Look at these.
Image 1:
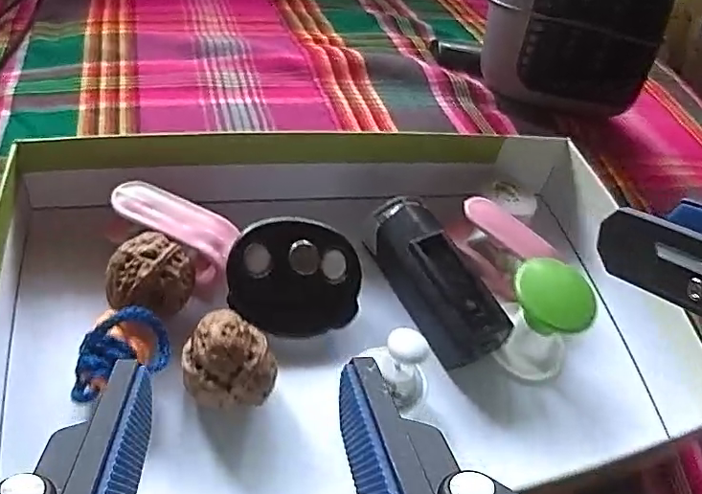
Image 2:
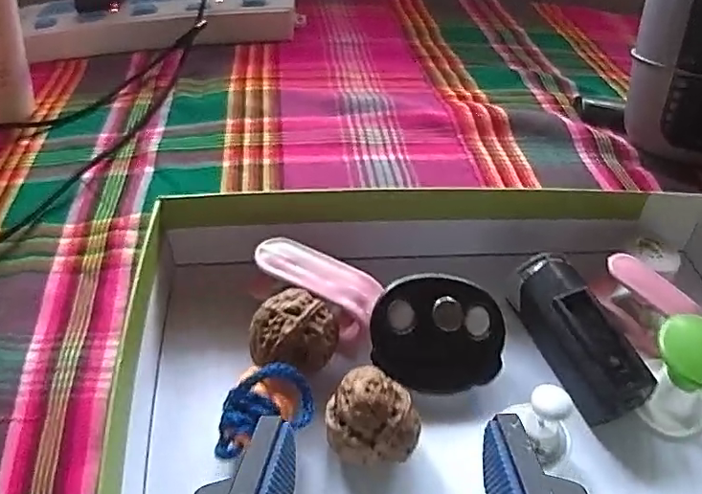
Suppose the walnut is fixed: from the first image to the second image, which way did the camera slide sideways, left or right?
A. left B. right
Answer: A.
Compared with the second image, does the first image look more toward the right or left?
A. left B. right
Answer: B.
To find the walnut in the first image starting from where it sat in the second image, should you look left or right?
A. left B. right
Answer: A.
